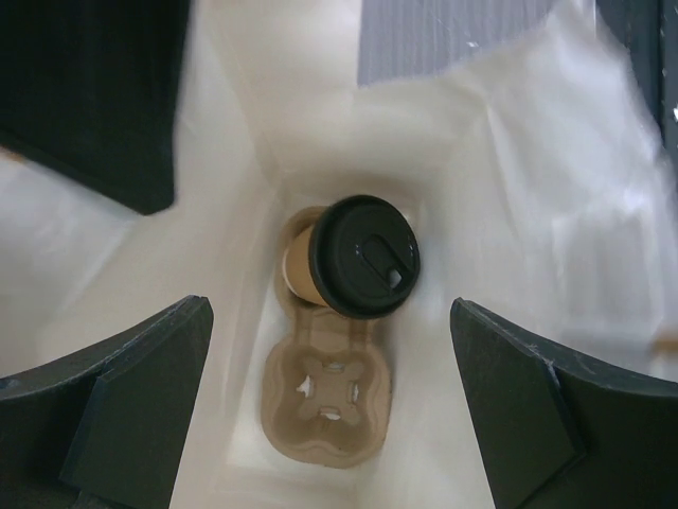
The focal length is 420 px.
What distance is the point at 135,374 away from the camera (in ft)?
0.305

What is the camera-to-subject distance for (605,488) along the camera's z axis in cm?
6.9

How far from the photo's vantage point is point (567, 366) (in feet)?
0.281

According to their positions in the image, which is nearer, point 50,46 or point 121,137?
point 50,46

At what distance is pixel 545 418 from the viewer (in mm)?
85

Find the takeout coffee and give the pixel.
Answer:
[301, 267]

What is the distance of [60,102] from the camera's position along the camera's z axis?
98 mm

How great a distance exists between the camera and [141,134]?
0.121m

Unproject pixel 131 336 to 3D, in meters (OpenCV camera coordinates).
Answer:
(-0.052, 0.020, 0.103)

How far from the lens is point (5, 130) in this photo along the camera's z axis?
0.305ft

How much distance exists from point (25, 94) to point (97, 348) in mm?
60

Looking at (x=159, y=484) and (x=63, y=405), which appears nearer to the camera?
(x=63, y=405)

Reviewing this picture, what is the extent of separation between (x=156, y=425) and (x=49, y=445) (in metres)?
0.040

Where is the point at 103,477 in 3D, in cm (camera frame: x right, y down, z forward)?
(-4.7, 4.3, 8.1)

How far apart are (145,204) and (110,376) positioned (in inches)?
2.82

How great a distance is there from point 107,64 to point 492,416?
135mm

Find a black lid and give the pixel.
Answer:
[369, 256]

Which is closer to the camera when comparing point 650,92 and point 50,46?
point 50,46

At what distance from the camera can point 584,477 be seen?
0.237 feet

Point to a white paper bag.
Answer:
[499, 212]

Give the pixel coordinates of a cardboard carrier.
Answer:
(328, 398)
